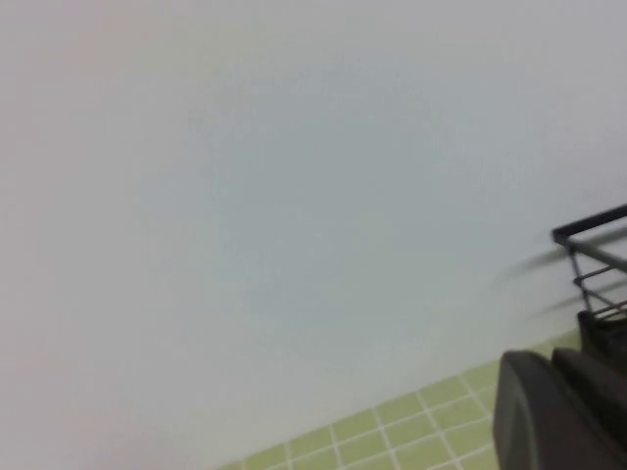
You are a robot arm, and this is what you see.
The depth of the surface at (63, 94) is 19.5in.
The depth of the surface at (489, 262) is 24.0in.
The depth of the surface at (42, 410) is 23.2in.
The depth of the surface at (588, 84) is 22.1in.
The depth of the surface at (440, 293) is 24.1in.
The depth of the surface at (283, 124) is 20.8in.
